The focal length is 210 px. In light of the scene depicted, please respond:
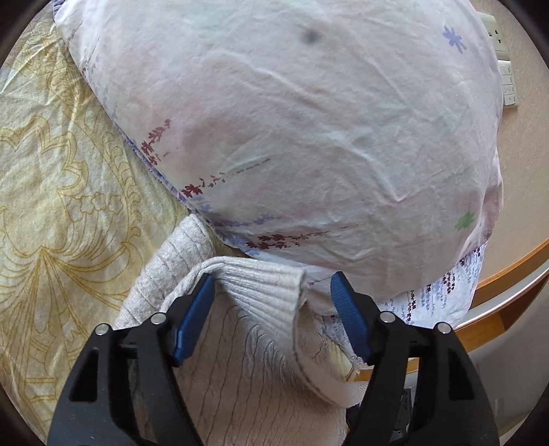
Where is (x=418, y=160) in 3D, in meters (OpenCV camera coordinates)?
(0.074, -0.032, 0.085)

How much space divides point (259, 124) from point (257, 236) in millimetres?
83

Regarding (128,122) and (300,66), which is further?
(128,122)

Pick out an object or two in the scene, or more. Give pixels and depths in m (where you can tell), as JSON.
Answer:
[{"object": "lavender-print pillow", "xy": [443, 292], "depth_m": 0.288}, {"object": "wooden headboard rail", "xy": [508, 274]}, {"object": "white switch plate", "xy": [504, 79]}, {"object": "cream cable-knit sweater", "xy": [240, 377]}, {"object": "pale pink pillow", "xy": [309, 130], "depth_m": 0.083}, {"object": "bed", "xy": [65, 192]}]

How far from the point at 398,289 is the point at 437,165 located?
18.0cm

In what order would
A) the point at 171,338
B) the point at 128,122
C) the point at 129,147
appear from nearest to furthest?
the point at 171,338 < the point at 128,122 < the point at 129,147

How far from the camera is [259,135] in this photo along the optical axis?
0.280 ft

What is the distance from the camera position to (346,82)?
0.221 feet

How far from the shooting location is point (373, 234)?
12.2 centimetres

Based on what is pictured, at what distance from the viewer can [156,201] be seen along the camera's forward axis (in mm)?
129

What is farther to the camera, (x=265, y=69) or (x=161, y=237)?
(x=161, y=237)

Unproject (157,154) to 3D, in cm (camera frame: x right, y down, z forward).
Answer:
(-6.6, -4.0, 10.3)

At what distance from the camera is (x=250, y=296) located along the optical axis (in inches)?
4.71

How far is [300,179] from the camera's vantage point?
0.101 m

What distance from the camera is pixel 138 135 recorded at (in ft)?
0.308

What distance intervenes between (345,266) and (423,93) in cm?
12.9

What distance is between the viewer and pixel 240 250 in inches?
7.42

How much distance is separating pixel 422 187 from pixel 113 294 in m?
0.180
